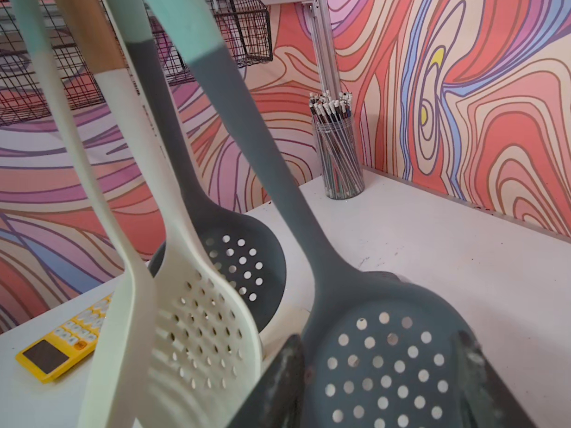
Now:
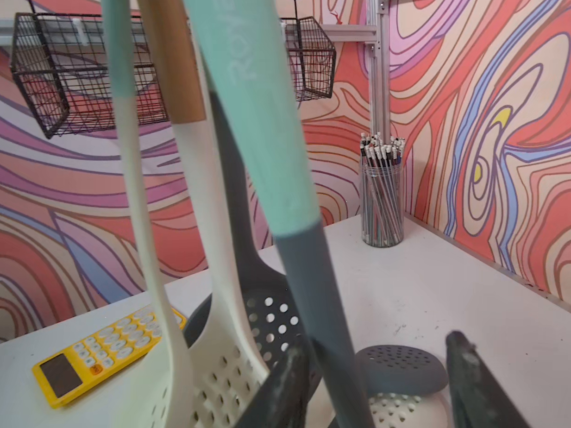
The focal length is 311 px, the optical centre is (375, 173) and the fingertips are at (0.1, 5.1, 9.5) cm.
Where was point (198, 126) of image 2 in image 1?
[119, 73]
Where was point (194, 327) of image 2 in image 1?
[156, 263]
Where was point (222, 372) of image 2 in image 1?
[188, 294]
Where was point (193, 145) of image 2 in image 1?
[117, 90]
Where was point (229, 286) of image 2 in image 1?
[178, 217]
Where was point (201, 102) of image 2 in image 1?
[119, 51]
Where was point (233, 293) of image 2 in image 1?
[184, 223]
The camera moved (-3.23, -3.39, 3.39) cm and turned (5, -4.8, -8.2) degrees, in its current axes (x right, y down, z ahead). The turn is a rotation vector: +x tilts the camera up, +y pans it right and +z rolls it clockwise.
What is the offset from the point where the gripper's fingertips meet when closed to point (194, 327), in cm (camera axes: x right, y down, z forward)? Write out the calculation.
Same point in image 1: (156, 263)
Lens distortion: small
With the camera's turn undone = (156, 263) rotated by (-5, 4.8, 8.2) degrees = (176, 257)
Parallax in y = 257 − 327 = -70 px
Pixels from centre = 257 − 173 = 84 px
Depth = (focal length × move down − pixels from centre × move ahead) ÷ parallax = (311 × (-3.39) − 84 × 3.39) ÷ (-70) = (-1054.29 − 284.76) ÷ (-70) = -1339.05 ÷ (-70) = 19.1 cm
Right of the camera ≈ -11.1 cm
Down from the camera ≈ 8.9 cm
From the fingertips = (right, down, depth) − fingertips = (-11.1, 8.9, 19.1) − (0.1, 5.1, 9.5) = (-11.2, 3.8, 9.6) cm
If I closed now, would that point be between the fingertips? no
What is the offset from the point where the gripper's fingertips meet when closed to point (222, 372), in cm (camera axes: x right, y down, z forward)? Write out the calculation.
Same point in image 1: (188, 294)
Lens distortion: small
With the camera's turn undone = (188, 294) rotated by (-5, 4.8, 8.2) degrees = (200, 293)
Parallax in y = 293 − 372 = -79 px
Pixels from centre = 293 − 173 = 120 px
Depth = (focal length × move down − pixels from centre × move ahead) ÷ parallax = (311 × (-3.39) − 120 × 3.39) ÷ (-79) = (-1054.29 − 406.8) ÷ (-79) = -1461.09 ÷ (-79) = 18.5 cm
Right of the camera ≈ -9.1 cm
Down from the camera ≈ 11.1 cm
From the fingertips = (right, down, depth) − fingertips = (-9.1, 11.1, 18.5) − (0.1, 5.1, 9.5) = (-9.2, 6.0, 9.0) cm
If I closed now, would that point be between the fingertips? no
